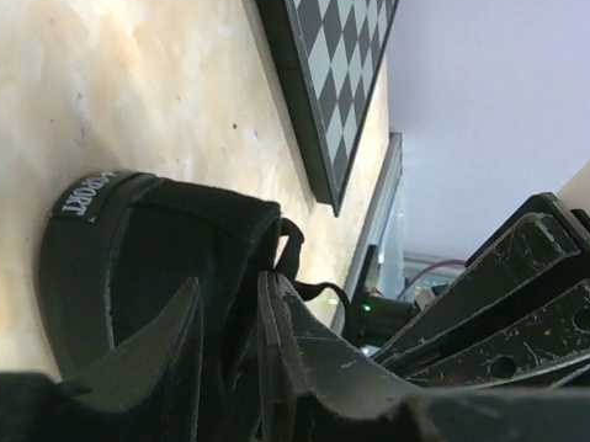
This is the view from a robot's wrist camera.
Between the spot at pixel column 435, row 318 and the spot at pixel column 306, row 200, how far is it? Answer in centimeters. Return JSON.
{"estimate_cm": 23.8}
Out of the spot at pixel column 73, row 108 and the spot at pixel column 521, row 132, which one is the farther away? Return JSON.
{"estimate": "spot at pixel column 521, row 132"}
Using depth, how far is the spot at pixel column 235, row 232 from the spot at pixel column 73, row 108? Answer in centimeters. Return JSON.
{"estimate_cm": 7.4}
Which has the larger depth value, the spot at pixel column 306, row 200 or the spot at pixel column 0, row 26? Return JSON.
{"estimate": "spot at pixel column 306, row 200"}
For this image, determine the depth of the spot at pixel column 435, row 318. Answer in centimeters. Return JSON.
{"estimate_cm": 21.9}
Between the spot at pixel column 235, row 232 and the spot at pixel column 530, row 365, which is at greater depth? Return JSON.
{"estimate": "spot at pixel column 530, row 365"}
